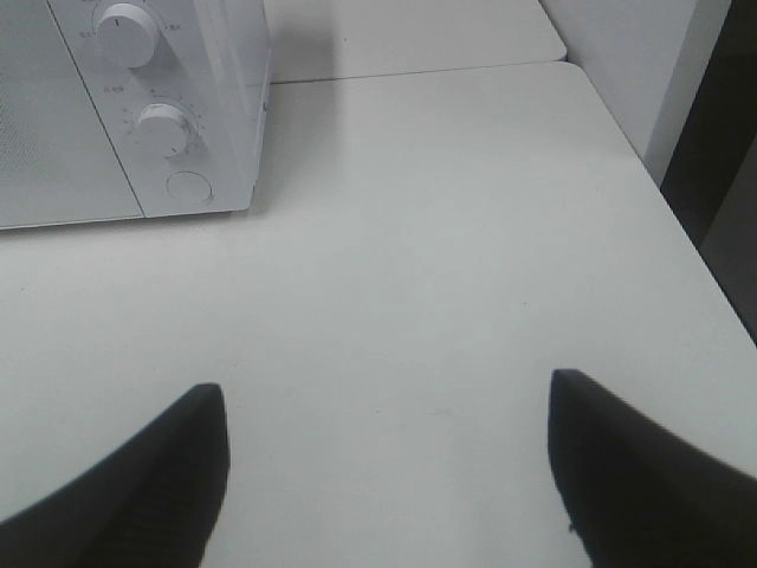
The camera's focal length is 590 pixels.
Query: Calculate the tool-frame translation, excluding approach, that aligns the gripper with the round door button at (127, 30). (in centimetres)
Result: Left by 15.3 centimetres, up by 7.5 centimetres.
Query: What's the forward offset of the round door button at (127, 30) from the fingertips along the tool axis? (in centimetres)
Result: 30.8 centimetres.
